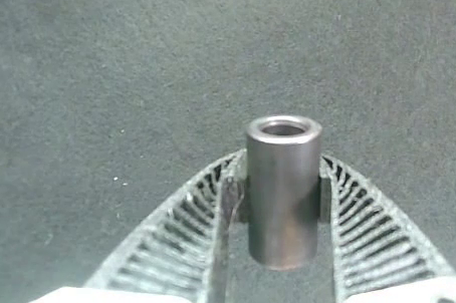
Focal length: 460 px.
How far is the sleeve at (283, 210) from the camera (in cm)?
12.2
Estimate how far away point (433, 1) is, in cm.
27.6
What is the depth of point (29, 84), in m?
0.181
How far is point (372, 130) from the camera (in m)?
0.221
